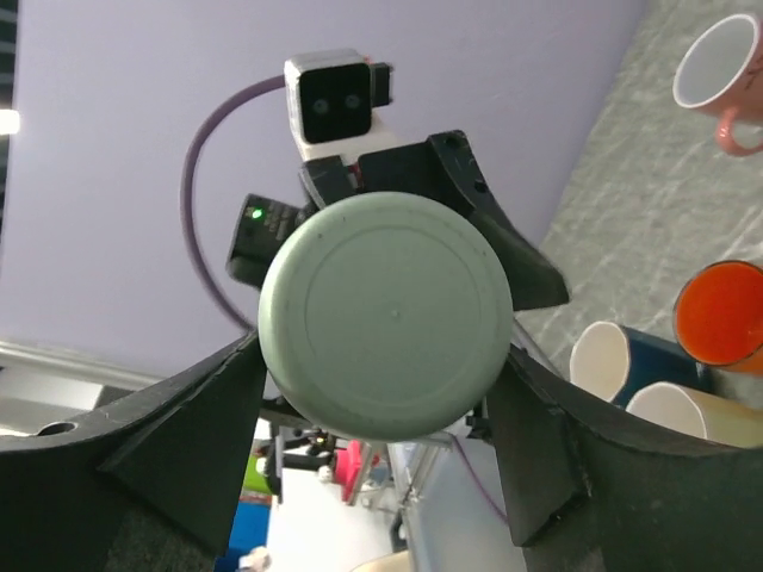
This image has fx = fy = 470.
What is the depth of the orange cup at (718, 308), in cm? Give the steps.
Physical size ≈ 8.5 cm
Opposite edges: (718, 262), (718, 366)
Apparent size = 366 - 262 = 104 px
Depth = focal length · physical size / apparent size = 470 · 8.5 / 104 = 38.4 cm
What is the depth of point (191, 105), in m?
0.707
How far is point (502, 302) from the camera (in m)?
0.112
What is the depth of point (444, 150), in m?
0.248
